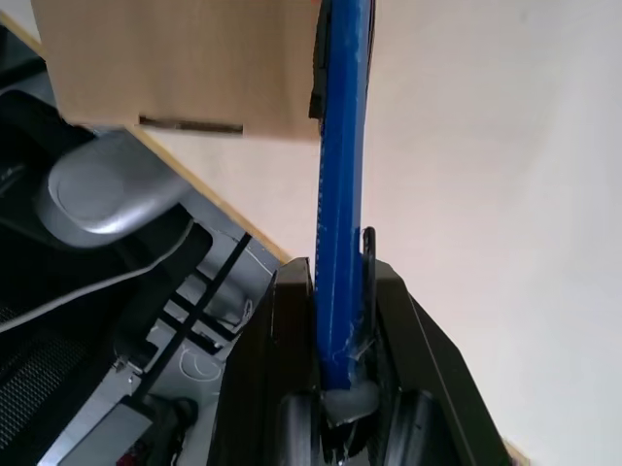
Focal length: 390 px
The range from the camera to the surface at (521, 202) is 7.9 in.
The front-to-back separation from the surface at (370, 343) back to the surface at (143, 58) is 2.1 in.
The distance between the lens and the surface at (109, 342) is 18.4 in.
The surface at (280, 223) and the surface at (386, 445) differ in depth, and the closer of them is the surface at (386, 445).
From where the picture was taken, the surface at (329, 73) is about 2.8 in away.
The surface at (386, 445) lies at a distance from the surface at (280, 223) of about 6.9 in.
